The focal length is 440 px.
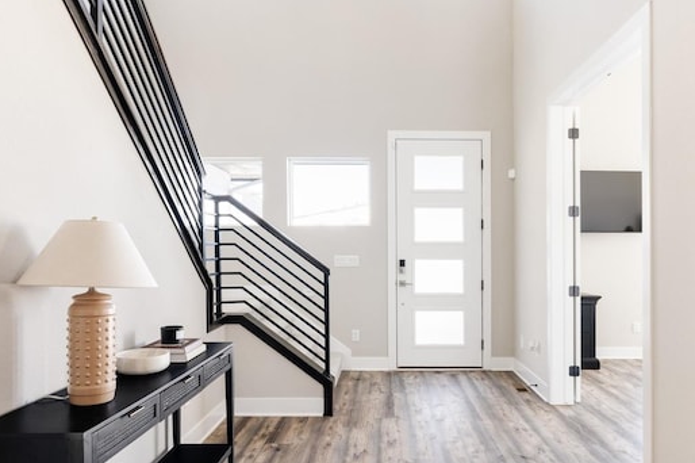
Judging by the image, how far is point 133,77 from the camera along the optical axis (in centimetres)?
232

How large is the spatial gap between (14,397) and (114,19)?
1.82 meters

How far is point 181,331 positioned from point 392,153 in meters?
3.21

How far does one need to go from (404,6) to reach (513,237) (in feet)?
9.20

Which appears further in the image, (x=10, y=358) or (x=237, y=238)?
(x=237, y=238)

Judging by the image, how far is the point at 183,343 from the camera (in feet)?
7.44

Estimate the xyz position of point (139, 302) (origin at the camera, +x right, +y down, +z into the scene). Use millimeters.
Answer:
(-1111, 382, 2368)

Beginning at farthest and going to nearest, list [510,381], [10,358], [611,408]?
[510,381], [611,408], [10,358]

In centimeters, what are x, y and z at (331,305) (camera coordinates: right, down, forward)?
(-17, 81, 484)

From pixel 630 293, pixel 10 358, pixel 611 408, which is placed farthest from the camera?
pixel 630 293

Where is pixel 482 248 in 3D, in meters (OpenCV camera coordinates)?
(1.49, 0.19, 4.86)

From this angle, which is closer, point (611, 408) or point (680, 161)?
point (680, 161)

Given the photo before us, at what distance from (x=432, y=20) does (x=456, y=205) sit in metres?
2.04

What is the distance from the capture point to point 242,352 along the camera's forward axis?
357cm

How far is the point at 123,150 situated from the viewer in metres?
2.27

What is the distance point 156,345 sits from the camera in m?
2.24

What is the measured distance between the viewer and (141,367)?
1908mm

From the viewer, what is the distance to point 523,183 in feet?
14.8

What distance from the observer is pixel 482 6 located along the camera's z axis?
491 cm

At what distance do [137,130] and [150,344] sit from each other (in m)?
1.14

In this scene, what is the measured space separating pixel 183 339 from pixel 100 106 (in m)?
1.22

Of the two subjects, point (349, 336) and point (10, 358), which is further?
point (349, 336)

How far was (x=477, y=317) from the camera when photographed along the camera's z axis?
15.8 ft
